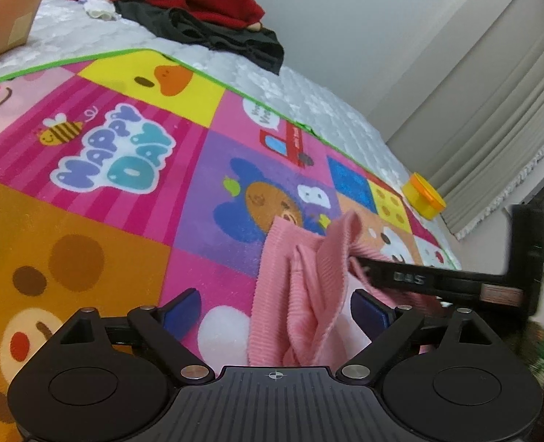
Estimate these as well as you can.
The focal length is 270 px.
Prompt: Which is the more faraway one, the surface at column 158, row 14 or the surface at column 56, row 128?
Response: the surface at column 158, row 14

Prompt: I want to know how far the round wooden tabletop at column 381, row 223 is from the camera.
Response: not found

Prompt: Distance, the surface at column 437, row 136 to the surface at column 86, row 163?
Response: 169.0cm

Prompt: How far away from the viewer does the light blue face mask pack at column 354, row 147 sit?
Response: not in the image

Prompt: Where in the image do you see the play mat, and how far from the camera (in cm)?
Response: column 135, row 212, 18.9cm

